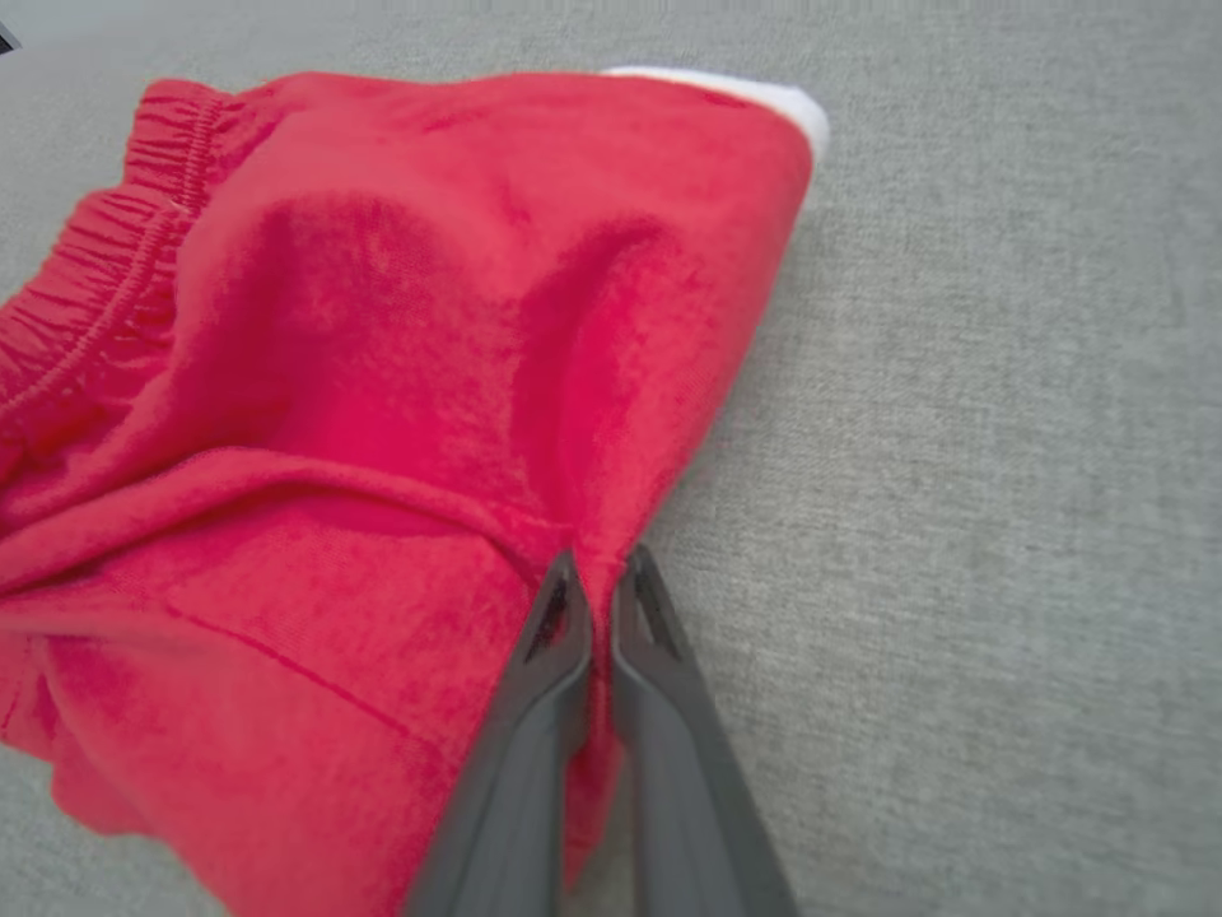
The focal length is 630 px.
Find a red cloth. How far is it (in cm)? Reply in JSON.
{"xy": [350, 419], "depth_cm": 12.8}
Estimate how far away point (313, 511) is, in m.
0.127
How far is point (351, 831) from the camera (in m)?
0.096
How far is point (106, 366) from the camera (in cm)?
13.3
